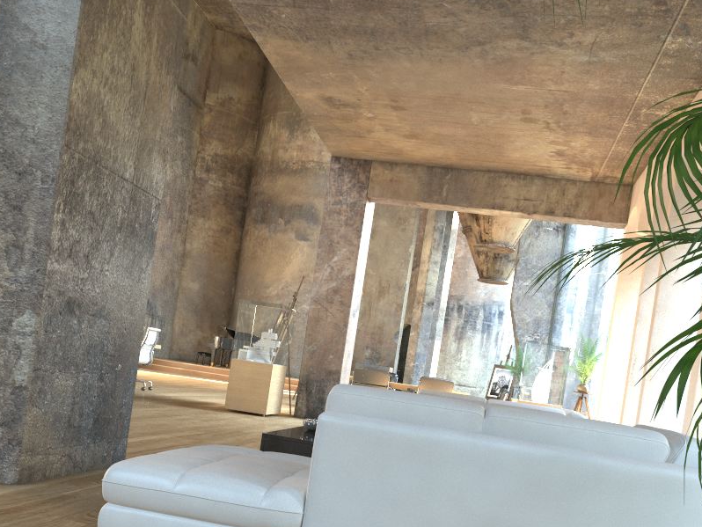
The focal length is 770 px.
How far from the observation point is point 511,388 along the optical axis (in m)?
18.0

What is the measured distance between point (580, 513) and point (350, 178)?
31.5ft

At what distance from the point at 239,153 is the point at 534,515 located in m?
26.3

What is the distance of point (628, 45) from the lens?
6.92m

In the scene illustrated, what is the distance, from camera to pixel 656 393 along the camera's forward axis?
7.67m

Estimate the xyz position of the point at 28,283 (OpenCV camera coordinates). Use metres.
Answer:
(-1.53, 0.10, 3.72)

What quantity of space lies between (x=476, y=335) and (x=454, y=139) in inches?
583

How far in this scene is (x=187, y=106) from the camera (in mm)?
25893

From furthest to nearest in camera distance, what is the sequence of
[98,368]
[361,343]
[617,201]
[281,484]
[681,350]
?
1. [361,343]
2. [617,201]
3. [681,350]
4. [98,368]
5. [281,484]

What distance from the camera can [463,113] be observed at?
9137mm

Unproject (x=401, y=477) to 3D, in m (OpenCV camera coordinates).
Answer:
(0.16, 0.66, 2.33)

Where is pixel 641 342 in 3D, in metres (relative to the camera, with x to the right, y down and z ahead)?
(3.29, 0.89, 8.69)

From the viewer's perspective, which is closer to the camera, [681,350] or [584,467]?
[584,467]

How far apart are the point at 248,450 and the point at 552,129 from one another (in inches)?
274

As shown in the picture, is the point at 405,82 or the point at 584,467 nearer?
the point at 584,467

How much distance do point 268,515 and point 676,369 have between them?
4.99ft

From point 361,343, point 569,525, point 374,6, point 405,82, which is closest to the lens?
point 569,525

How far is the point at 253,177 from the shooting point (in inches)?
1083

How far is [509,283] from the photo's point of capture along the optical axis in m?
24.5

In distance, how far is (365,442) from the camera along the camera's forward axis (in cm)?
237

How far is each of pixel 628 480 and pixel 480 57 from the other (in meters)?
5.98

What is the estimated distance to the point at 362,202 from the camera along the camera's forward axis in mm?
11490
